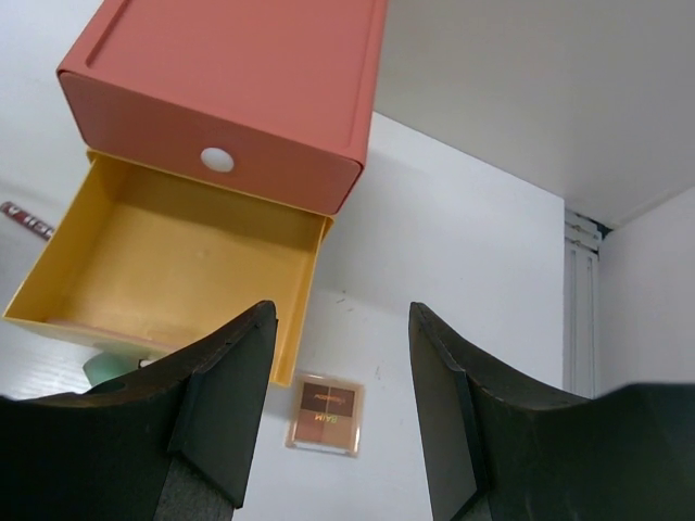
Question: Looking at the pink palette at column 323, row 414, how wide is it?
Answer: 7 centimetres

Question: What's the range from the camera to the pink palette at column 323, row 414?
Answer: 41 centimetres

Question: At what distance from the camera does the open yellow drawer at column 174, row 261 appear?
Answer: 36 centimetres

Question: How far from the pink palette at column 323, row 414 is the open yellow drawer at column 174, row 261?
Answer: 20 centimetres

